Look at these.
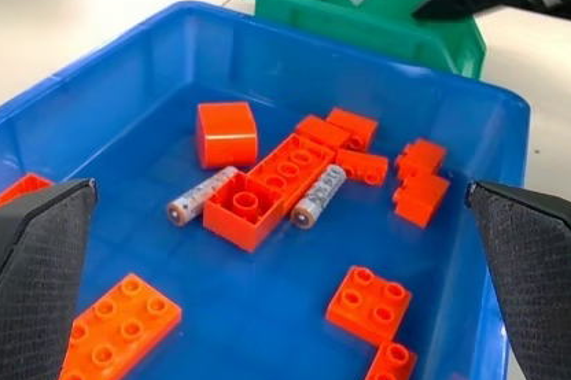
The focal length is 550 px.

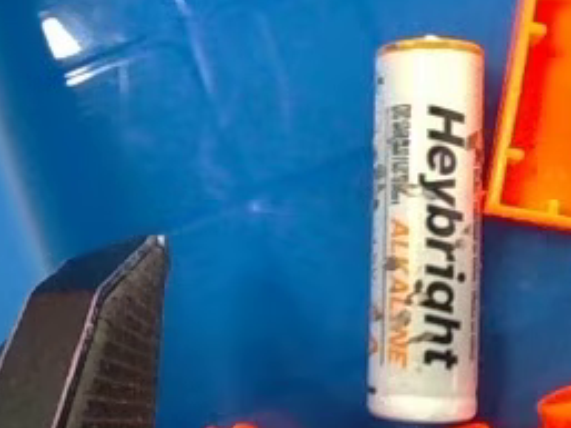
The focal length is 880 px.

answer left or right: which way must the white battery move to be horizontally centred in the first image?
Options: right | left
right
